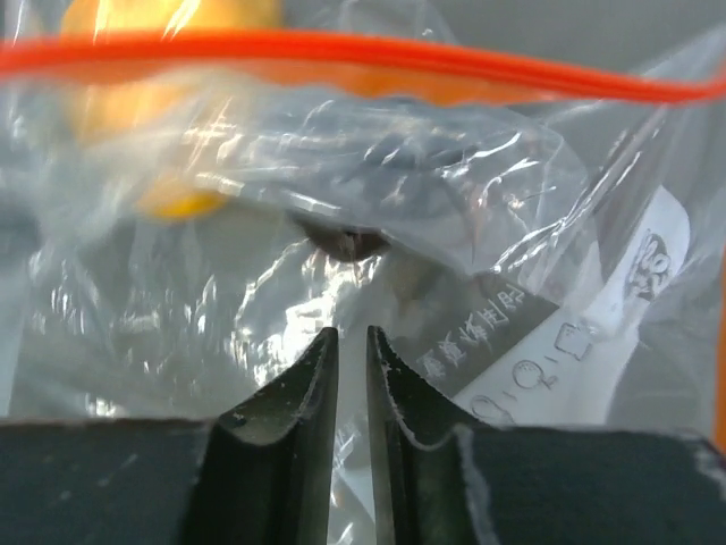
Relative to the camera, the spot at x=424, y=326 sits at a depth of 15 cm.
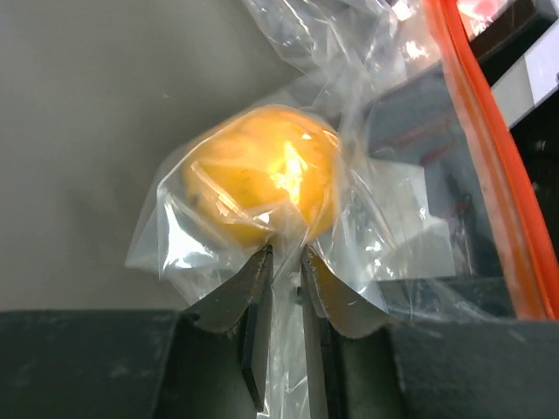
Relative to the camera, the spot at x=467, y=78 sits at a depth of 13 cm.
